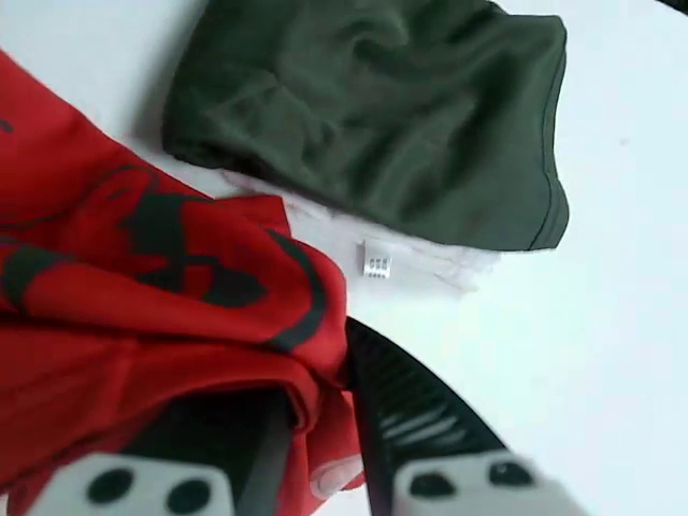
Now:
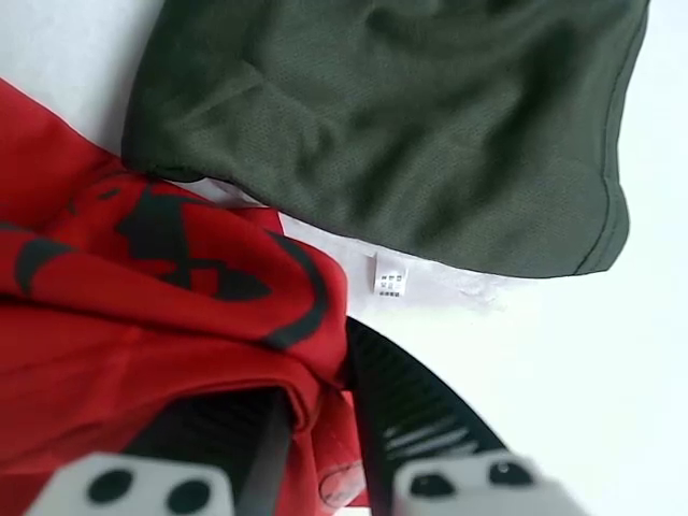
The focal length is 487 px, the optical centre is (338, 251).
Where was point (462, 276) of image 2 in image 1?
[438, 260]
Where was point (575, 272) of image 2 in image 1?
[530, 247]
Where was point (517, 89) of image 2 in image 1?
[472, 102]
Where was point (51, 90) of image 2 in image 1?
[86, 98]
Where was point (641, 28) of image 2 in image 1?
[562, 59]
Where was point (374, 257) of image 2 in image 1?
[363, 245]
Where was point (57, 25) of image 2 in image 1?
[93, 46]
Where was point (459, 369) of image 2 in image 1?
[438, 343]
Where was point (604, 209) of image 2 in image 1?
[547, 195]
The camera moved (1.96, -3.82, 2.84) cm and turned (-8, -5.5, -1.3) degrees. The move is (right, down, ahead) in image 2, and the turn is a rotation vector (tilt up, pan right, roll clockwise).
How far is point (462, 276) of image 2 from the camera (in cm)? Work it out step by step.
In image 1: (438, 260)
Lens distortion: small
Without the rotation = (438, 260) rotated by (8, 5.5, 1.3) degrees = (489, 194)
Parallax in y = 194 − 276 = -82 px
Pixels from centre = 194 − 251 = -57 px
Depth = (focal length × move down − pixels from centre × move ahead) / parallax = (487 × (-3.82) − (-57) × 2.84) / (-82) = (-1860.34 − (-161.88)) / (-82) = -1698.46 / (-82) = 20.7 cm
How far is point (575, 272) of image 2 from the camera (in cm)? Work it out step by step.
In image 1: (530, 247)
Lens distortion: small
Without the rotation = (530, 247) rotated by (8, 5.5, 1.3) degrees = (590, 182)
Parallax in y = 182 − 272 = -90 px
Pixels from centre = 182 − 251 = -69 px
Depth = (focal length × move down − pixels from centre × move ahead) / parallax = (487 × (-3.82) − (-69) × 2.84) / (-90) = (-1860.34 − (-195.96)) / (-90) = -1664.38 / (-90) = 18.5 cm
